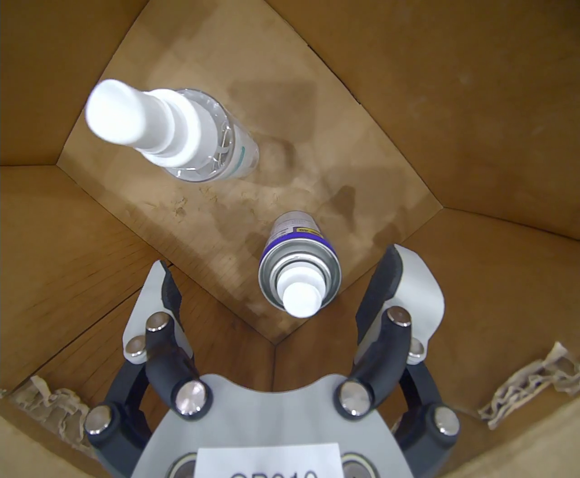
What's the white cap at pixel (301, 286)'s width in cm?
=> 2.4 centimeters.
